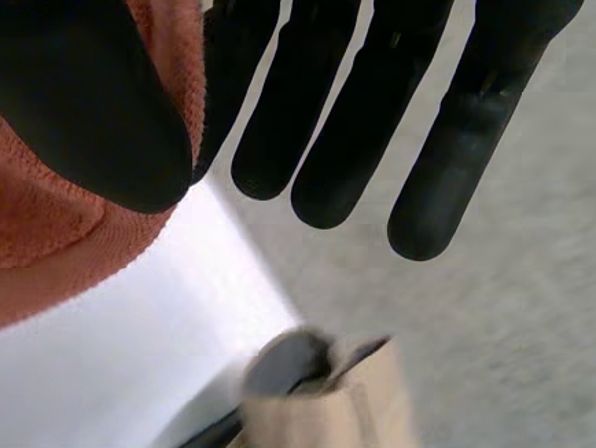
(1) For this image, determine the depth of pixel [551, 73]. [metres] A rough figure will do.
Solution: approximately 0.61 metres
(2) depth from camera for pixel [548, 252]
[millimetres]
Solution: approximately 647 millimetres
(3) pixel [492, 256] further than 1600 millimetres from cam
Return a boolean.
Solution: false
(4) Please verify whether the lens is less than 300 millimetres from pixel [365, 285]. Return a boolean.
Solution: false
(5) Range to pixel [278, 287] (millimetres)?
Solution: approximately 775 millimetres
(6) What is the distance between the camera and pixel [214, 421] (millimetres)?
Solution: approximately 531 millimetres
